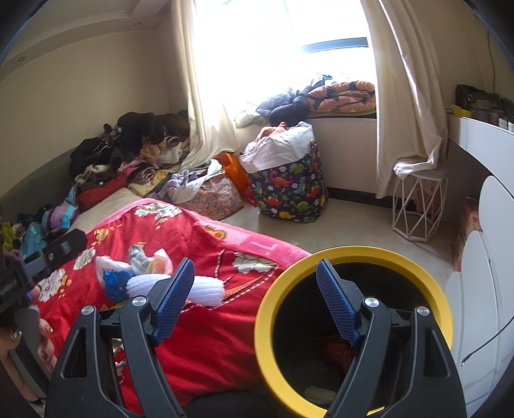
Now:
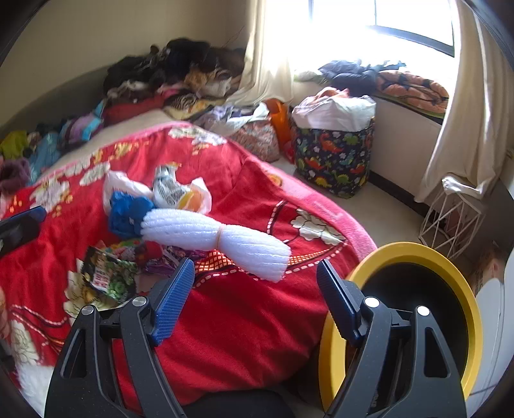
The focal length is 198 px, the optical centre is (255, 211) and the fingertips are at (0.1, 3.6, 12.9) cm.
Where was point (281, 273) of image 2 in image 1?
[219, 299]
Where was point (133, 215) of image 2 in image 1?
[121, 284]
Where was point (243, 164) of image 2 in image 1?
[192, 229]
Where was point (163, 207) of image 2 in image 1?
[138, 274]
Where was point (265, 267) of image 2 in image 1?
[205, 298]
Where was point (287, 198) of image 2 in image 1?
[227, 247]
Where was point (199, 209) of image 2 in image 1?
[165, 271]
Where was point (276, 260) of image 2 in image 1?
[212, 291]
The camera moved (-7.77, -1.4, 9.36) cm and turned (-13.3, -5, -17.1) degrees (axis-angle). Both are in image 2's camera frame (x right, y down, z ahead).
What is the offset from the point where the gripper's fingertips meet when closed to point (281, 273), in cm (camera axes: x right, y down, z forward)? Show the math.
In image 1: (219, 299)
Lens distortion: too large to triangulate
Depth ≈ 17.8 cm
Right of the camera ≈ 2.4 cm
Down from the camera ≈ 5.8 cm
From the fingertips = (right, down, depth) − fingertips = (2.4, 5.8, 17.8) − (0.1, 3.6, 12.9) = (2.3, 2.2, 4.9) cm
Between the fingers? no
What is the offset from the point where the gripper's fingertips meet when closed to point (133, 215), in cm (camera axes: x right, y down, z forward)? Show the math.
In image 1: (121, 284)
Lens distortion: too large to triangulate
Depth ≈ 20.4 cm
Right of the camera ≈ -14.7 cm
Down from the camera ≈ 0.6 cm
From the fingertips = (right, down, depth) − fingertips = (-14.7, 0.6, 20.4) − (0.1, 3.6, 12.9) = (-14.8, -3.0, 7.5) cm
Between the fingers? no
